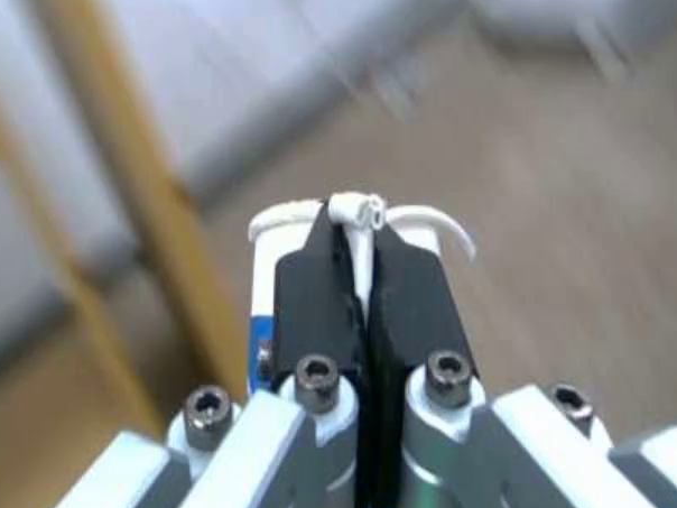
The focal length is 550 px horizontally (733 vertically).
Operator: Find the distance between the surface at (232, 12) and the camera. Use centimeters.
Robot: The surface at (232, 12) lies at roughly 118.7 centimeters from the camera.
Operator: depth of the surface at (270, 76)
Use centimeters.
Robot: In this image, the depth of the surface at (270, 76) is roughly 127.1 centimeters.
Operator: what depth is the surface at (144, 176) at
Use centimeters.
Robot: Seen from the camera, the surface at (144, 176) lies at a depth of 45.6 centimeters.
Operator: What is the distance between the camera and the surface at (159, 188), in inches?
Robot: The distance from the camera to the surface at (159, 188) is 18.3 inches.
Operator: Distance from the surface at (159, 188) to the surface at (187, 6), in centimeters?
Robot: A string stretched from the surface at (187, 6) to the surface at (159, 188) would measure 77.1 centimeters.
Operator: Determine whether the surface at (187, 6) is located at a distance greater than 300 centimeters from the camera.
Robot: No.
